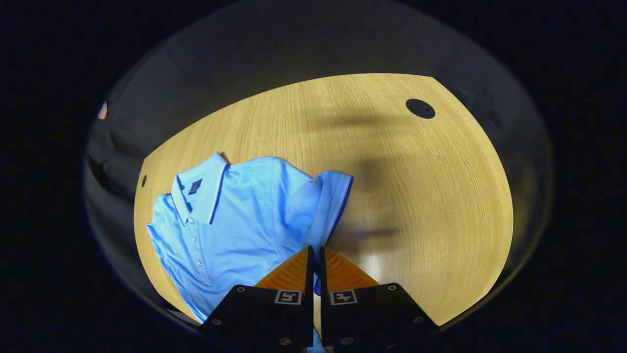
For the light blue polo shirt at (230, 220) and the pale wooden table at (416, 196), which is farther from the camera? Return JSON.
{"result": "light blue polo shirt"}
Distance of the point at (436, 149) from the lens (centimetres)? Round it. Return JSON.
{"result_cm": 16}
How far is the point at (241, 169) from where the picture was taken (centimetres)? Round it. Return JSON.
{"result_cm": 20}
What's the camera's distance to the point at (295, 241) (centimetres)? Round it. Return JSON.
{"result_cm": 16}
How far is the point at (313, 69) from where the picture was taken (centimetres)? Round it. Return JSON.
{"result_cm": 22}
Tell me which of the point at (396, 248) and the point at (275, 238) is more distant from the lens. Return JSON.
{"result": "point at (275, 238)"}
